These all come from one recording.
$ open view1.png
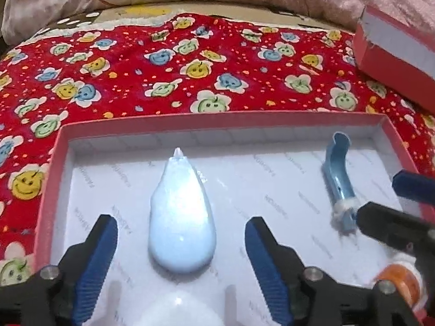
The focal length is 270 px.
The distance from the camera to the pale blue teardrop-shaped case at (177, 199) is seven inches.
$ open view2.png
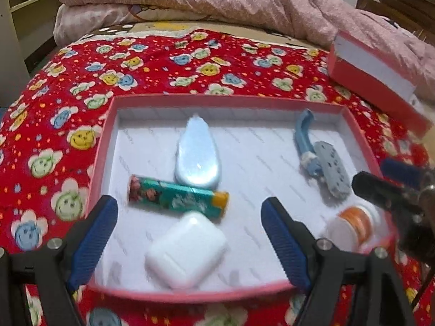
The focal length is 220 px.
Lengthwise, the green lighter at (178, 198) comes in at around three inches.
